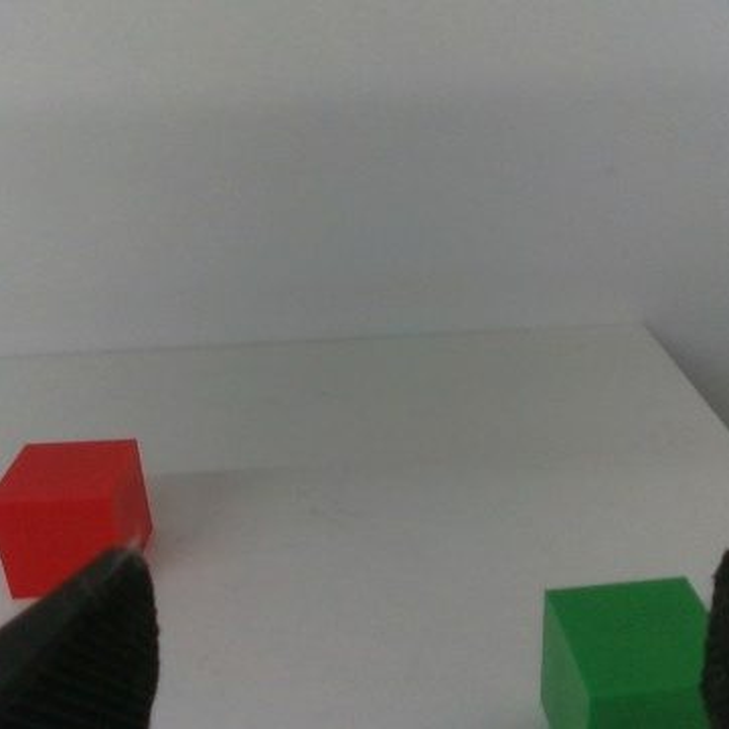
1. how far from the red cube seen at (69,497) are the gripper tips right now
[m]
0.297
2. Tell me whether the green cube seen at (622,628) sits left of the fingers. Write 1 for yes and 0 for no.
0
3. Forward distance along the approach axis, fingertips to the green cube seen at (622,628) (m)?
0.144
4. Self-check: in my camera frame, up or down to aim at the green cube seen at (622,628)?
down
